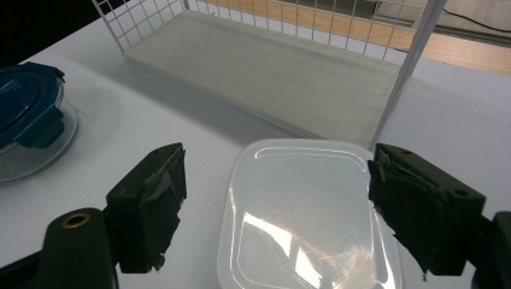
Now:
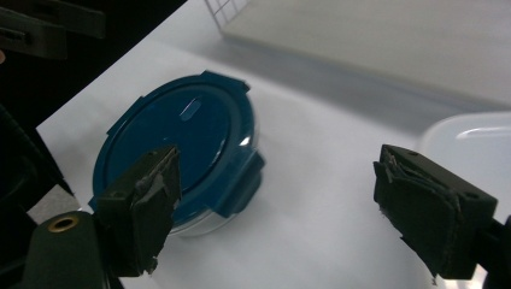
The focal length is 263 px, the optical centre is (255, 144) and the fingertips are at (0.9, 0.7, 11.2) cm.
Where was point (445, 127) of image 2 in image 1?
[253, 147]
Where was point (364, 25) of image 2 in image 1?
[241, 66]
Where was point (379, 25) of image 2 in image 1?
[251, 68]
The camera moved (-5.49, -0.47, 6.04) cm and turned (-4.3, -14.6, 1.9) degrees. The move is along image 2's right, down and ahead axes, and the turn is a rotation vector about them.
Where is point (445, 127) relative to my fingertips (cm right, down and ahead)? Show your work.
In image 1: (253, 147)
Lens distortion: small
Without the rotation = (253, 147) rotated by (4.3, 14.6, -1.9) degrees = (321, 126)
Shift in x = 321 - 445 = -124 px
Pixels from centre = 321 - 255 = 66 px
Depth = (focal length * move right - pixels from centre * move ahead) / shift = (263 * (-5.49) - 66 * 6.04) / (-124) = (-1443.87 - 398.64) / (-124) = -1842.51 / (-124) = 14.9 cm
Right of the camera = (x - centre x) * depth / focal length = (445 - 255) * 14.9 / 263 = 10.8 cm
Down from the camera = (y - centre y) * depth / focal length = (127 - 144) * 14.9 / 263 = -1.0 cm
From the fingertips = (right, down, depth) - fingertips = (10.8, -1.0, 14.9) - (0.9, 0.7, 11.2) = (9.9, -1.7, 3.7) cm
If I closed now, would that point be between the fingertips? no
